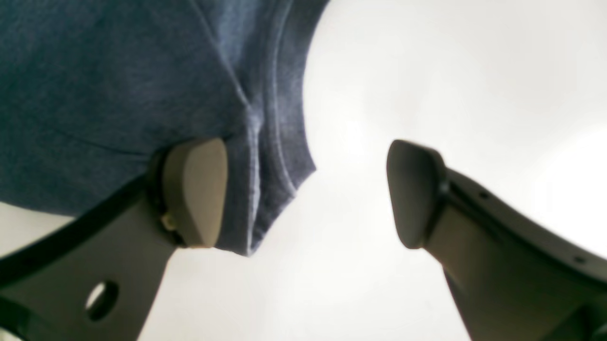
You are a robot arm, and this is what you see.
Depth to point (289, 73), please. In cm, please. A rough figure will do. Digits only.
12
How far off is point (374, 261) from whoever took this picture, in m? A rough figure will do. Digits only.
0.20
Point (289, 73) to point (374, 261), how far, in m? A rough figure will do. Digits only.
0.15
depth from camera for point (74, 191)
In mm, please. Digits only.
116
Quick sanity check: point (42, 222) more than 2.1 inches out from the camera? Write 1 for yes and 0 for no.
1
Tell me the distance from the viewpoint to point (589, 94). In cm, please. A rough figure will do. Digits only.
21
